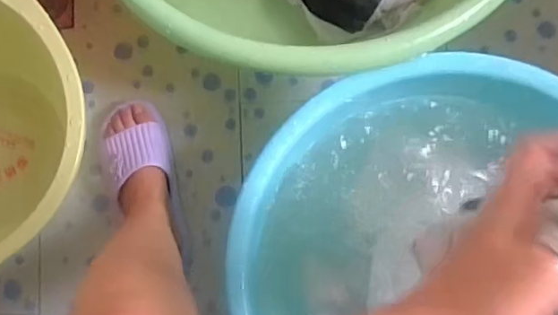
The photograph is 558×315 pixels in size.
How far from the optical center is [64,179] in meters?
0.589

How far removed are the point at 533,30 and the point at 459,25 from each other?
286 mm

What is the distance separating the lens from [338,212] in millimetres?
650

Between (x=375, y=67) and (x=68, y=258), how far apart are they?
494 millimetres

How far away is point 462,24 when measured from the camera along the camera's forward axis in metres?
0.630

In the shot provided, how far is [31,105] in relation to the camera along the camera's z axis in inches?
31.34

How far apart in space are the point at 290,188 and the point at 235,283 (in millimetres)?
138

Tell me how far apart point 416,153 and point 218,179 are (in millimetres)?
273

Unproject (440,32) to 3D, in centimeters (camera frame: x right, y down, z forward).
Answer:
(16.7, -13.1, 62.6)

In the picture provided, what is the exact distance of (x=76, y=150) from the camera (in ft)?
1.936

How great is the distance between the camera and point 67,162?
58.8cm

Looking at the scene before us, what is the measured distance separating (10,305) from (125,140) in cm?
30.1

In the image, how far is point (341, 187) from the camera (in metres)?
0.654

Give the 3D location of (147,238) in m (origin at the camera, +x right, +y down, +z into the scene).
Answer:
(-0.148, 0.090, 0.568)

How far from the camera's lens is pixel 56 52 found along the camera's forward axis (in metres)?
0.595

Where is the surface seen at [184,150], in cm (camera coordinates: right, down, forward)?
(-14.1, -1.0, 76.2)

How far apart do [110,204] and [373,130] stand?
1.211 feet

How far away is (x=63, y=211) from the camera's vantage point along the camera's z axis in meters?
0.738
